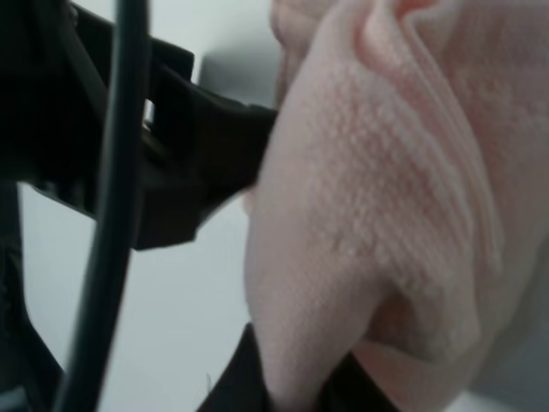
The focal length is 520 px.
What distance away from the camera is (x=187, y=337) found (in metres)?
0.30

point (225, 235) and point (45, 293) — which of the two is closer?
point (225, 235)

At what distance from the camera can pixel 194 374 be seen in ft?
0.98

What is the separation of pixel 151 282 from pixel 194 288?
0.165 feet

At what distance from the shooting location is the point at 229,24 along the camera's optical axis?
225 millimetres

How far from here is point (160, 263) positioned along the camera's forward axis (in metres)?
0.31

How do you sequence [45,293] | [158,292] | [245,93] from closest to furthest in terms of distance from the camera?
[245,93] → [158,292] → [45,293]

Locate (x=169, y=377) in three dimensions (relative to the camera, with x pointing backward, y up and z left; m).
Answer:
(-0.322, -0.104, 0.066)

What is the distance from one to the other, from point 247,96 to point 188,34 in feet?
0.17

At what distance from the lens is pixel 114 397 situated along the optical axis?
1.303ft

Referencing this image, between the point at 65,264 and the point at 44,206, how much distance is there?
57 mm

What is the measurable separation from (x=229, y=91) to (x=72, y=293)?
278mm

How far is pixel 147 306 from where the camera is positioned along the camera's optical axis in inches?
13.09

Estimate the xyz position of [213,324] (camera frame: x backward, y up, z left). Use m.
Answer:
(-0.275, -0.062, 0.033)

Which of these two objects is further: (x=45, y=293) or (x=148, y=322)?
(x=45, y=293)

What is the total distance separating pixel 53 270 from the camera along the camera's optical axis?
0.46 m

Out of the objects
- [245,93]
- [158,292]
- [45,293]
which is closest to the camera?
[245,93]

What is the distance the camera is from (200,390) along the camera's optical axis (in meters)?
0.29

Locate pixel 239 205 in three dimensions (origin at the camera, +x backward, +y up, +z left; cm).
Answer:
(-24.1, 0.1, 1.7)

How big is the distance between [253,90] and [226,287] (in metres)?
0.10

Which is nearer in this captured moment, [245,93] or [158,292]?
[245,93]

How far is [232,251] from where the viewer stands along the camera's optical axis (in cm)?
25.2
